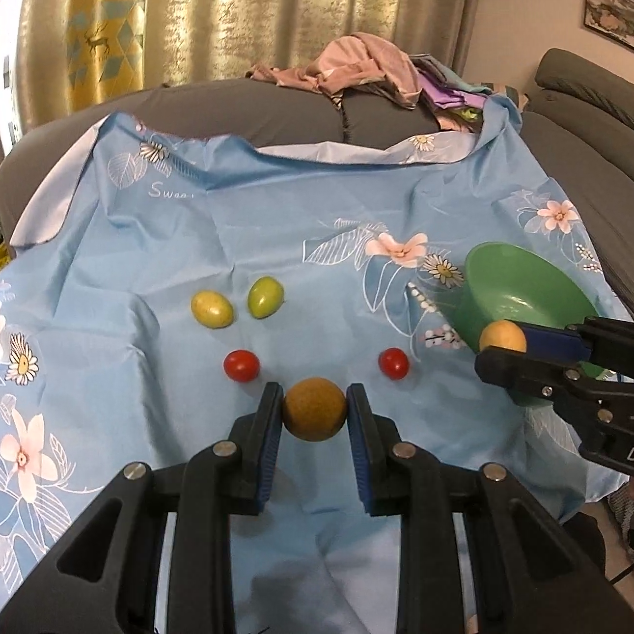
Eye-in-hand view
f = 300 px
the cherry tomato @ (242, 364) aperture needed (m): 0.031
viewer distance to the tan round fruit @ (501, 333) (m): 0.125
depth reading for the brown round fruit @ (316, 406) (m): 0.106
